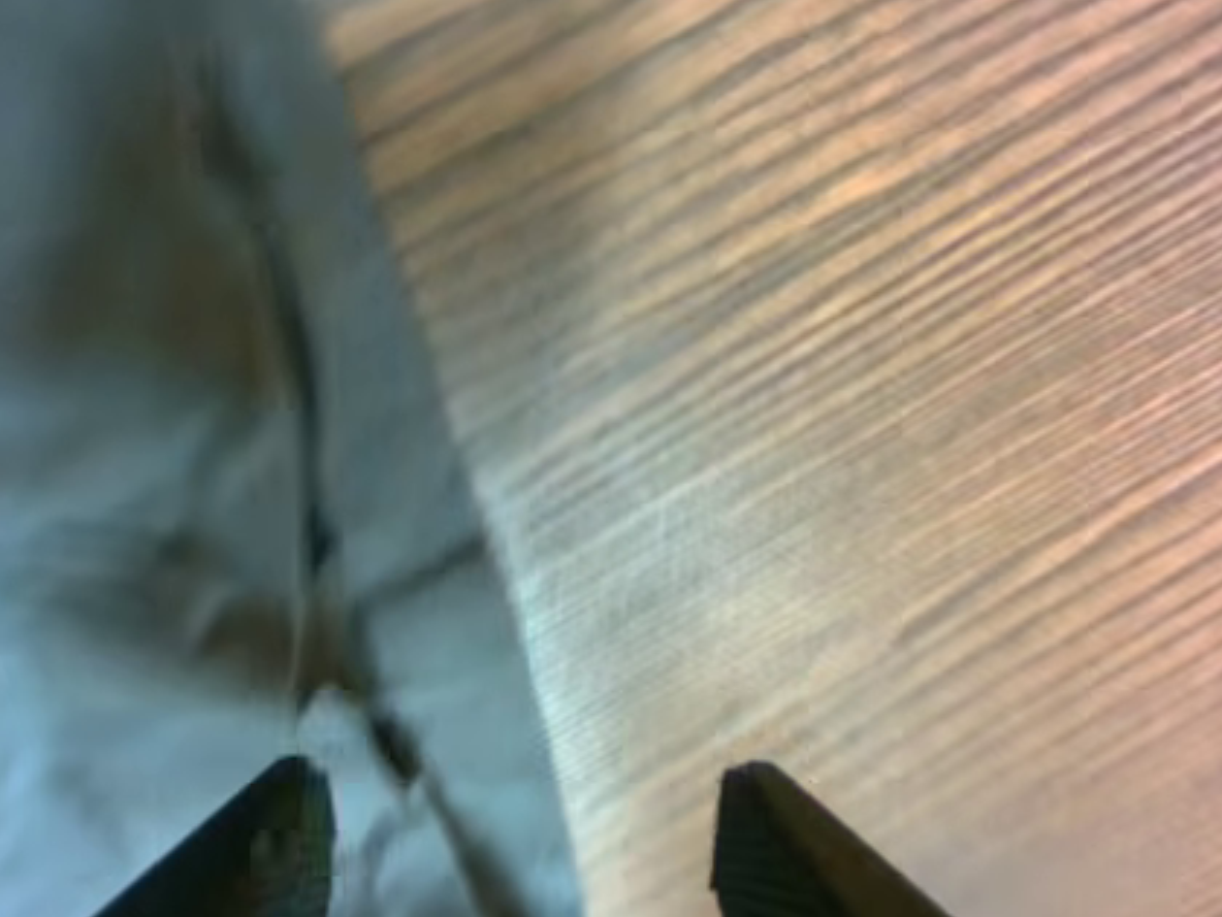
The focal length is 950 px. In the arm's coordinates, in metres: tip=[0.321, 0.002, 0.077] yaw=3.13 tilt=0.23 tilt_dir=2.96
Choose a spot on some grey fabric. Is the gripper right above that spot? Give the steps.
Grey fabric: pixel (42, 531)
Spot straight below the gripper: (417, 457)
Error right in the picture ≈ -0.064 m
Error up in the picture ≈ -0.008 m
Picture right, in the arm's axes = (cos(yaw), sin(yaw)) = (cos(3.13), sin(3.13)) = (-1.000, 0.012)
Picture up, in the arm's axes = (-sin(yaw), cos(yaw)) = (-0.012, -1.000)
Move = error right * picture right + error up * picture up = -0.064 * (-1.000, 0.012) + (-0.008) * (-0.012, -1.000) = (0.064, 0.007) m
Target = tip + move = (0.321, 0.002) + (0.064, 0.007) = (0.385, 0.009) m
Distance to move = sqrt(0.064^2 + 0.007^2) = 0.064 m
Lined up (within 0.02 m)? 0.064 >= 0.02, so no
